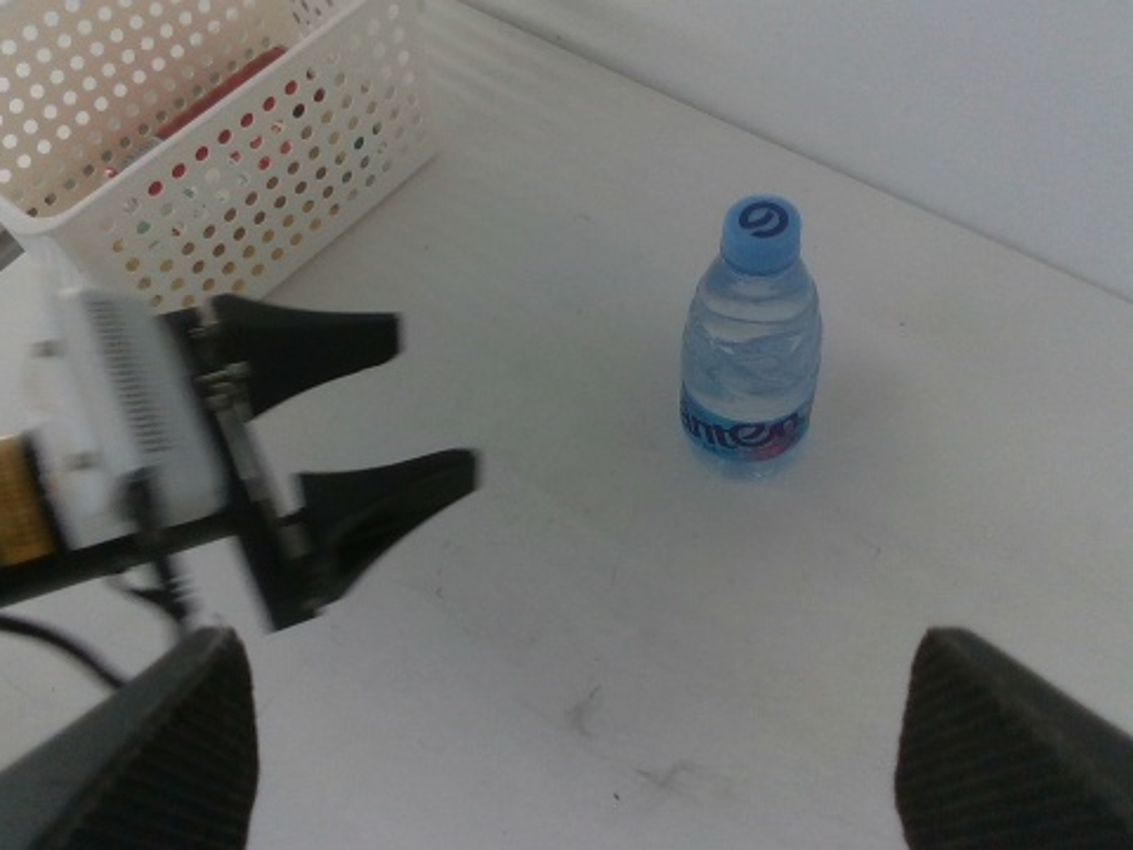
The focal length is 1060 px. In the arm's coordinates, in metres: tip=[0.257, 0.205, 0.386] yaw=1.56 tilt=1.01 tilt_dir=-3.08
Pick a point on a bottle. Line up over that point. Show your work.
Bottle: pixel (751, 334)
Spot straight below the gripper: below the picture
Offset right in the picture ≈ 0.067 m
Offset up in the picture ≈ 0.269 m
Picture right, in the arm's axes = (cos(yaw), sin(yaw)) = (cos(1.56), sin(1.56)) = (0.011, 1.000)
Picture up, in the arm's axes = (-sin(yaw), cos(yaw)) = (-1.000, 0.011)
Move = offset right * picture right + offset up * picture up = 0.067 * (0.011, 1.000) + 0.269 * (-1.000, 0.011) = (-0.268, 0.070) m
Goal = tip + move = (0.257, 0.205) + (-0.268, 0.070) = (-0.011, 0.275) m
Length of the move = sqrt((-0.268)^2 + 0.070^2) = 0.277 m
Lined up already (within 0.02 m)? 0.277 >= 0.02, so no
